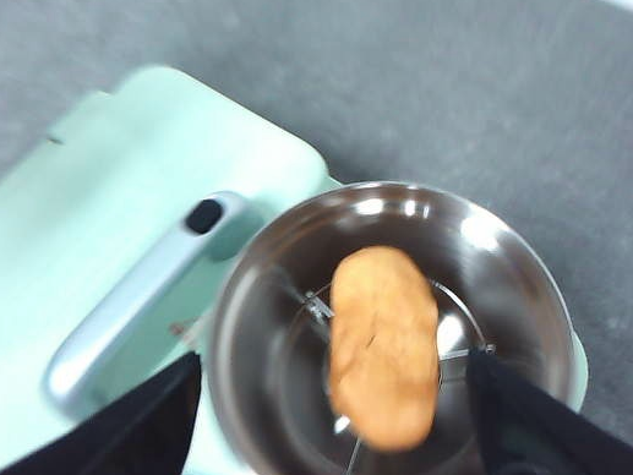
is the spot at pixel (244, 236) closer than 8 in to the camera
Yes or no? No
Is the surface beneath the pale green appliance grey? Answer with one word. Yes
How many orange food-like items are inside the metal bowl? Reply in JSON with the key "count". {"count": 1}
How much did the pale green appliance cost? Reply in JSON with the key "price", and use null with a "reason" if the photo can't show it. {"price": null, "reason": "The photo does not show what the appliance cost."}
